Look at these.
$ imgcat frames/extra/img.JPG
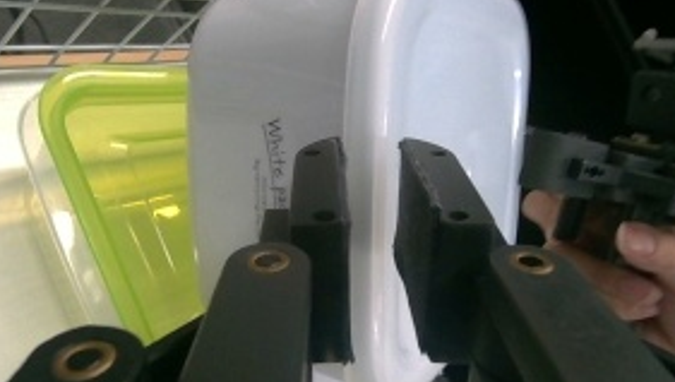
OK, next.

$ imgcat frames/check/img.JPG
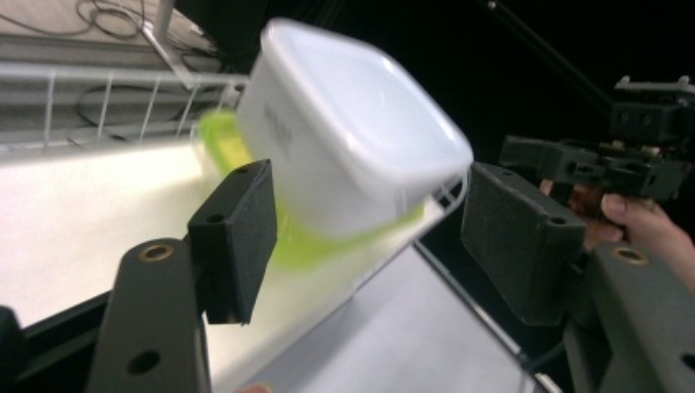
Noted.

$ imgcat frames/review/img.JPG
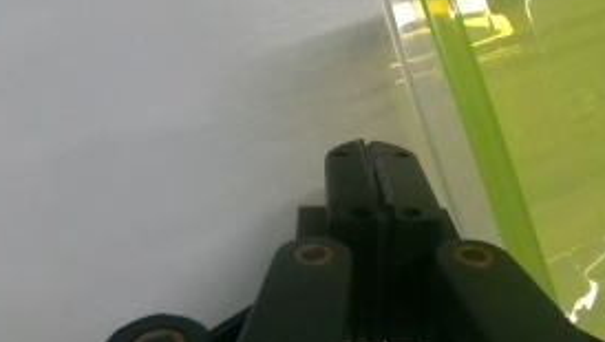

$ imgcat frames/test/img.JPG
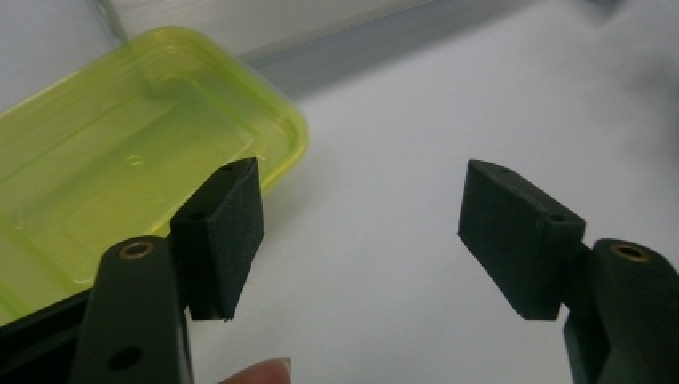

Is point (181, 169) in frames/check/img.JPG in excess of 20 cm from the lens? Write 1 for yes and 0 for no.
1
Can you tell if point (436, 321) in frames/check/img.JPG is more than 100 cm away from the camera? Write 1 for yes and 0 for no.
0
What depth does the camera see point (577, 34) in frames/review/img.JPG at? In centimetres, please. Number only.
19.5
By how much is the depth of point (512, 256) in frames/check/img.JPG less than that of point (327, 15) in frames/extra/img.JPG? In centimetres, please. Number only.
3.3
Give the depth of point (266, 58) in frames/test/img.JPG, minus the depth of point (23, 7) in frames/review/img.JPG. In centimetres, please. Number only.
10.8
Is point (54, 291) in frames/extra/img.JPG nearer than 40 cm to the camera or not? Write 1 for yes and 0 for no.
1
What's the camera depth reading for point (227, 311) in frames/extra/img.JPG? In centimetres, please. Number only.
6.4
